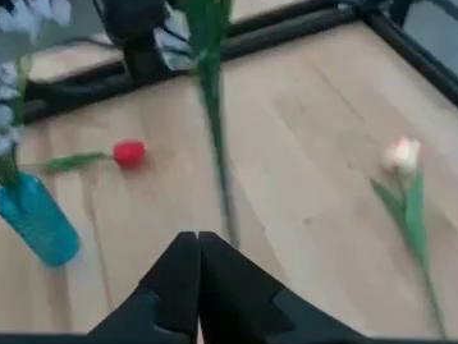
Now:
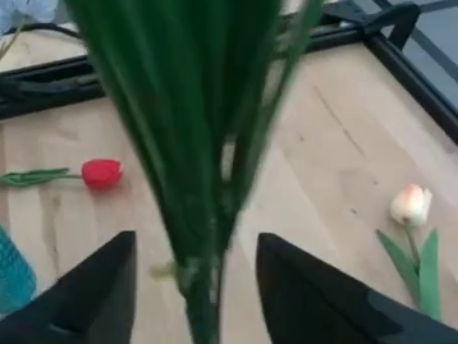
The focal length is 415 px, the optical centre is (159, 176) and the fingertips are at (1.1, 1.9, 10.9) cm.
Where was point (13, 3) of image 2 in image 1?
[40, 11]
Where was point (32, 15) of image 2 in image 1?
[56, 20]
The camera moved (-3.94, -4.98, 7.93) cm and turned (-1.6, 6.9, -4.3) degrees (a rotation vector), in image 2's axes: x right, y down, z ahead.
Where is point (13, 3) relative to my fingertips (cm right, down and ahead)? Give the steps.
In image 1: (40, 11)
Lens distortion: small
Without the rotation = (40, 11) rotated by (1.6, -6.9, 4.3) degrees = (-4, -21)
Disparity in y = -21 − 3 = -24 px
Pixels from centre = -21 − 176 = -197 px
Depth = (focal length × move down − pixels from centre × move ahead) / disparity = (415 × (-4.98) − (-197) × 7.93) / (-24) = (-2066.7 − (-1562.21)) / (-24) = -504.49 / (-24) = 21.0 cm
Right of the camera = (x − centre x) × depth / focal length = (13 − 159) × 21.0 / 415 = -7.4 cm
Down from the camera = (y − centre y) × depth / focal length = (3 − 176) × 21.0 / 415 = -8.8 cm
Offset = (right, down, depth) − fingertips = (-7.4, -8.8, 21.0) − (1.1, 1.9, 10.9) = (-8.5, -10.7, 10.1) cm
Would the fingertips close on that exact spot? no
